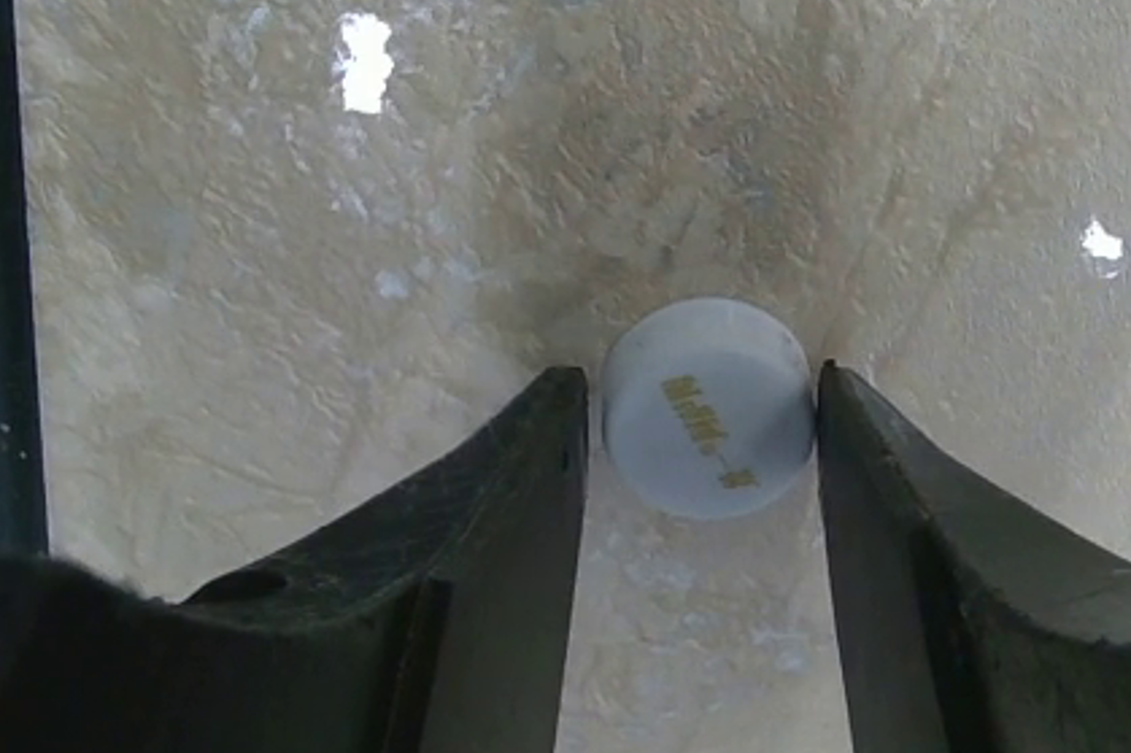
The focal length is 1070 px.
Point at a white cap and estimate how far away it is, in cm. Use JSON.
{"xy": [705, 381], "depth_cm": 14.4}
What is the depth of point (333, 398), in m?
0.154
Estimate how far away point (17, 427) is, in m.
0.171
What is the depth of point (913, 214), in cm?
14.5
